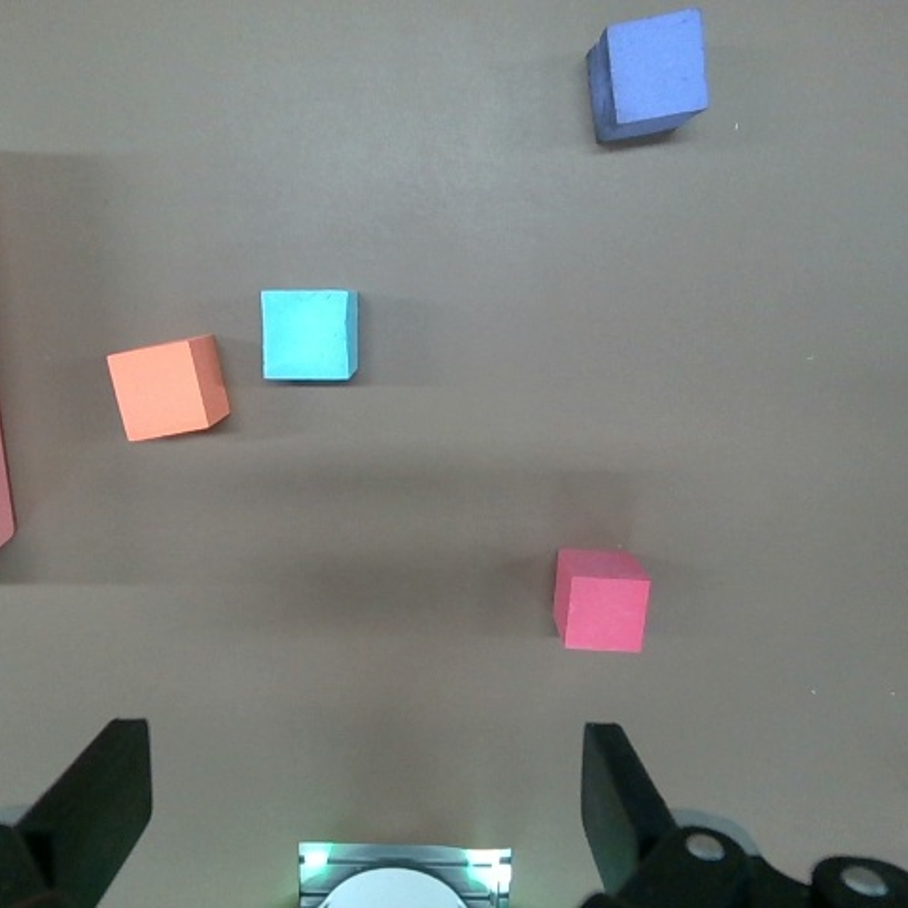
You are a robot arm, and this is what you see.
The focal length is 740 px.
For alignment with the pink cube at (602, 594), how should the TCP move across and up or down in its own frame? Right by 147 millimetres and down by 69 millimetres
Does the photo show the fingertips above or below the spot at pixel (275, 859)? Above
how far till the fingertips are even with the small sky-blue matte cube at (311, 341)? Around 345 millimetres
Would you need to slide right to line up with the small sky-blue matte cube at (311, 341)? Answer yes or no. No
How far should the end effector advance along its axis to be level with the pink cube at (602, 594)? Around 373 millimetres
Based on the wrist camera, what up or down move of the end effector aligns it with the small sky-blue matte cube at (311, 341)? Up by 114 millimetres
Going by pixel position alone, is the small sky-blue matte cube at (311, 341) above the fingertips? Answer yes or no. Yes
